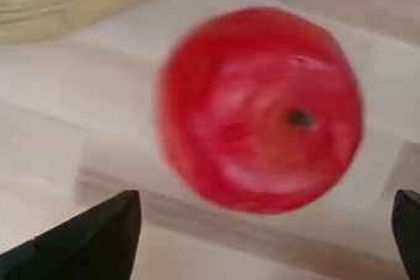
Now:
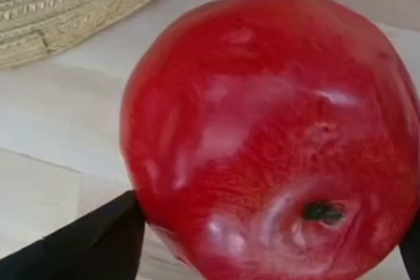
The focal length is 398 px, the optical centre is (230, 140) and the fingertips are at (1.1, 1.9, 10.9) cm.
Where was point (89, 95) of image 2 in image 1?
[101, 68]
